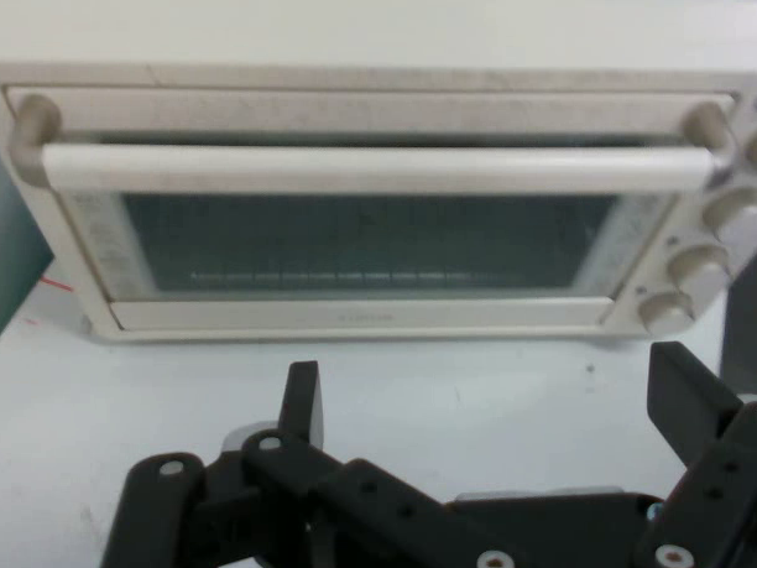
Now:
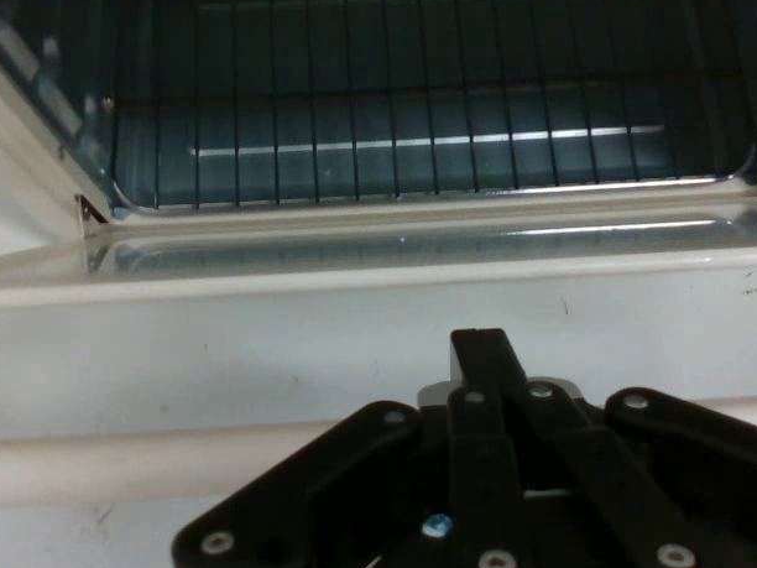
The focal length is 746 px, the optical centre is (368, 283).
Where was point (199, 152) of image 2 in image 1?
[198, 275]
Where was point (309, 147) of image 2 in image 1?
[278, 275]
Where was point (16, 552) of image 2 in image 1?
[29, 563]
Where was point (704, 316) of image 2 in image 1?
[555, 406]
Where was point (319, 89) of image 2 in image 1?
[287, 236]
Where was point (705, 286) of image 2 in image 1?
[556, 385]
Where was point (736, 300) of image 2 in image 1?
[578, 396]
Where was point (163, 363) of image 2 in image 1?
[156, 425]
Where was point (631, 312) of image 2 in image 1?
[504, 401]
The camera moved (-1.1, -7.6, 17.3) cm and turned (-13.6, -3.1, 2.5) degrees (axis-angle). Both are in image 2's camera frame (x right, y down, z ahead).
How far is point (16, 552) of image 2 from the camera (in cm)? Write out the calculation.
Same point in image 1: (29, 563)
Lens distortion: small
With the camera's turn undone = (29, 563) rotated by (13.6, 3.1, -2.5) degrees = (102, 383)
Shift in y = 383 - 552 = -169 px
Pixels from centre = 383 - 283 = 100 px
Depth = (focal length * move down - pixels from centre * move ahead) / shift = (746 * (-7.6) - 100 * 17.3) / (-169) = (-5669.6 - 1730) / (-169) = -7399.6 / (-169) = 43.8 cm
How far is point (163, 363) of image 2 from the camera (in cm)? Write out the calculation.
Same point in image 1: (156, 425)
Lens distortion: small
With the camera's turn undone = (156, 425) rotated by (13.6, 3.1, -2.5) degrees = (205, 253)
Shift in y = 253 - 363 = -110 px
Pixels from centre = 253 - 283 = -30 px
Depth = (focal length * move down - pixels from centre * move ahead) / shift = (746 * (-7.6) - (-30) * 17.3) / (-110) = (-5669.6 - (-519)) / (-110) = -5150.6 / (-110) = 46.8 cm
